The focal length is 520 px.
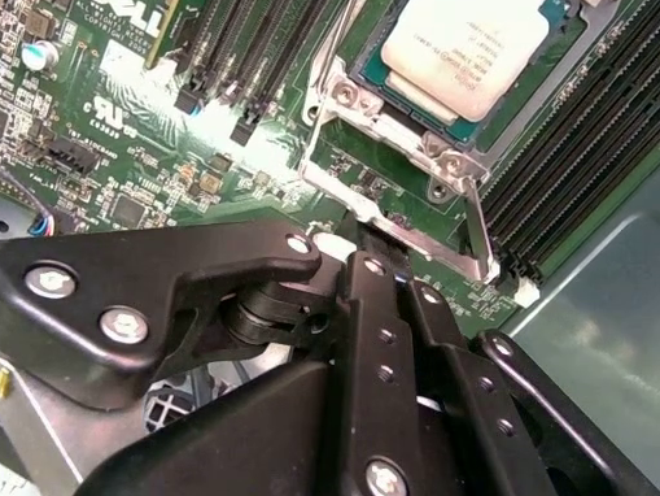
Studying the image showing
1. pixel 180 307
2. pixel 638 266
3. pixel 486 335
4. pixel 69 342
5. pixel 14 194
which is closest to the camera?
pixel 69 342

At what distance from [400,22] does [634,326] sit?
0.412 feet

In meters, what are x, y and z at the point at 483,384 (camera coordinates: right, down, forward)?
(0.028, 0.025, 0.094)

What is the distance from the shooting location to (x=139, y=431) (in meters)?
0.07

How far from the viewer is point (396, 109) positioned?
0.600 feet

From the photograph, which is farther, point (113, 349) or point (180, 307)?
point (180, 307)

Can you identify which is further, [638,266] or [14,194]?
[14,194]

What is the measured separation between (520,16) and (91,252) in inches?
5.83

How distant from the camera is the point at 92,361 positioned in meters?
0.06

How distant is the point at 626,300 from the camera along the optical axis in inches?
6.99

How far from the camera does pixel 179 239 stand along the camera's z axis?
0.10m

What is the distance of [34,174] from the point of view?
7.97 inches

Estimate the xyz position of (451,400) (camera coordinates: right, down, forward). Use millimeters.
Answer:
(22, 27, 91)

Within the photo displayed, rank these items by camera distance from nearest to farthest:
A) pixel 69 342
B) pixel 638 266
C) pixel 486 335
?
pixel 69 342
pixel 486 335
pixel 638 266

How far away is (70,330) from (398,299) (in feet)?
0.27

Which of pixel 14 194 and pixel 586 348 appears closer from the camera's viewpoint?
pixel 586 348

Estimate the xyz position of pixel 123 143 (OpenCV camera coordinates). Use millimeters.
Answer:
(-78, -39, 195)

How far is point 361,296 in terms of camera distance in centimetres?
10.5

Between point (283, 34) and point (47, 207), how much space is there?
108 mm

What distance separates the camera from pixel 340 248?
0.459ft

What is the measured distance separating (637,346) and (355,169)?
11.4cm

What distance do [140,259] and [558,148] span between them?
6.26 inches

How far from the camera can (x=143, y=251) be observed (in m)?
0.09
